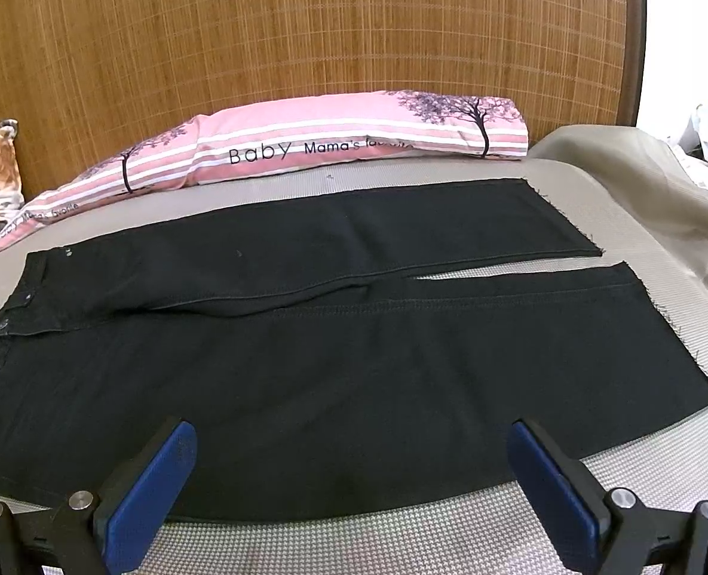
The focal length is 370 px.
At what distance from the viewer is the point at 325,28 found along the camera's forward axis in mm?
544

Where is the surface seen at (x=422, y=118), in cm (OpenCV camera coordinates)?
(10.5, -26.2, 52.1)

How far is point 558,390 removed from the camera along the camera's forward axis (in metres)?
0.23

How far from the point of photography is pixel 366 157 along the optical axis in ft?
1.76

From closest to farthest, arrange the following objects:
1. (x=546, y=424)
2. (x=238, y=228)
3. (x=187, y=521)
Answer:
(x=187, y=521) < (x=546, y=424) < (x=238, y=228)

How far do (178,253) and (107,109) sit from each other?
50.2cm

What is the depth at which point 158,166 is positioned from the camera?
500 mm

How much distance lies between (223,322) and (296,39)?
1.789ft

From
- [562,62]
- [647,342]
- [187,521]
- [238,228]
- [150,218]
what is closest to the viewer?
[187,521]

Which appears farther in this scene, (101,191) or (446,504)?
(101,191)

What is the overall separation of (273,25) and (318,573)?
2.434ft

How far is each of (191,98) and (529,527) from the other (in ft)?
2.60

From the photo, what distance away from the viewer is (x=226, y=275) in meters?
0.34

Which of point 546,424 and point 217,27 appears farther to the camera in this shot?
point 217,27

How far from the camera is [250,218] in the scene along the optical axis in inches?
16.96

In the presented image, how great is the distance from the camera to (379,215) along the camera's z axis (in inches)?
16.36

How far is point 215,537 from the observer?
16.3 cm

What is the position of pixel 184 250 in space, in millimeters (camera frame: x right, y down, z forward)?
(-191, -44, 384)

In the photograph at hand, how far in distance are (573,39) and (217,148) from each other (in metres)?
0.70

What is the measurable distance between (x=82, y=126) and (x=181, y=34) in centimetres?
29.7

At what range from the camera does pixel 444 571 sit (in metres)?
0.15

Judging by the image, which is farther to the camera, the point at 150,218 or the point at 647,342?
the point at 150,218

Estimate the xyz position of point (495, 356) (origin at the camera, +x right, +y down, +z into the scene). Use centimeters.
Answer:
(10.5, 5.0, 25.6)
